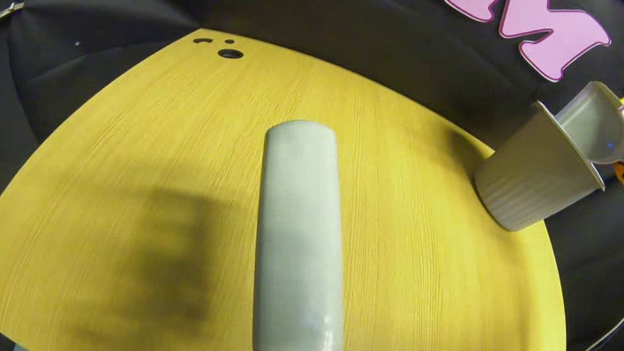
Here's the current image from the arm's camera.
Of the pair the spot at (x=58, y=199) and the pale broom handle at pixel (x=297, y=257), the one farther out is the spot at (x=58, y=199).
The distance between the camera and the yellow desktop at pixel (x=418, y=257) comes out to 35.8cm.
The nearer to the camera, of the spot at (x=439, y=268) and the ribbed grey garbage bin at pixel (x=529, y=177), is the spot at (x=439, y=268).
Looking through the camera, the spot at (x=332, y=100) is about 53.2cm away.
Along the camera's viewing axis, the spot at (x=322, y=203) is 12.5cm out.
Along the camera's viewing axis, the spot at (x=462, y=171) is 57.5cm out.
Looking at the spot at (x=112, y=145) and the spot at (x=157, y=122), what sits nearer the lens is the spot at (x=112, y=145).
